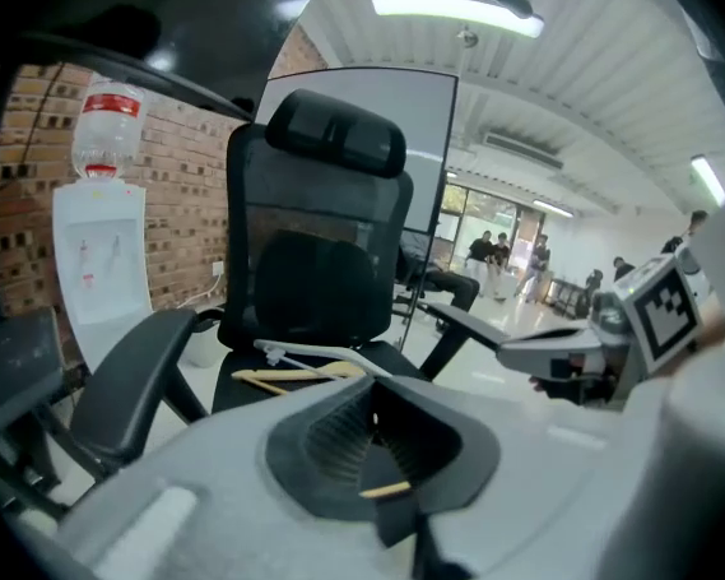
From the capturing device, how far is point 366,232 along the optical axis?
482 mm

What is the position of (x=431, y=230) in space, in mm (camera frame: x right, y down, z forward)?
(307, -267, 804)

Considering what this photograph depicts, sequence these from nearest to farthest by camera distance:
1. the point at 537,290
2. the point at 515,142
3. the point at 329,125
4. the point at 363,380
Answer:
the point at 363,380 < the point at 329,125 < the point at 515,142 < the point at 537,290

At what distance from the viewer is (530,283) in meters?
3.704

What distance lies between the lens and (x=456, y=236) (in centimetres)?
429.3

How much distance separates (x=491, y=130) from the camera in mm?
1960

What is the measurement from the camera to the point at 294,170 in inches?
14.59

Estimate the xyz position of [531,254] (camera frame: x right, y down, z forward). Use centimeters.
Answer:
(405.3, -83.1, 365.6)

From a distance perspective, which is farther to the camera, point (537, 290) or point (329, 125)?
point (537, 290)

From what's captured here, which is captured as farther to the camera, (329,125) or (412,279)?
(412,279)

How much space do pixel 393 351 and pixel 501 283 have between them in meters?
3.903

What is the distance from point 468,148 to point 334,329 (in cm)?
347.6

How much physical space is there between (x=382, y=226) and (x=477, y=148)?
318.7 centimetres

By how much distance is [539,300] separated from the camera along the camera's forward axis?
3.653 metres

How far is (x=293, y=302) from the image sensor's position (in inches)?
17.59

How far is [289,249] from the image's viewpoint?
41.2 cm

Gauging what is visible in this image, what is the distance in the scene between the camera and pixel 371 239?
492 millimetres

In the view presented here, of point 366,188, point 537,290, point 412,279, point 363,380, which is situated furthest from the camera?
point 537,290

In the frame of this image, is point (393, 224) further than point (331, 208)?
Yes

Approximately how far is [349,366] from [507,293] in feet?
13.760

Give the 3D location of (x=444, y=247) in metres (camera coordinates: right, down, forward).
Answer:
(1.947, -1.001, 4.308)

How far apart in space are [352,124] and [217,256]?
45.58 inches

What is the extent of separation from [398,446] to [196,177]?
4.293ft
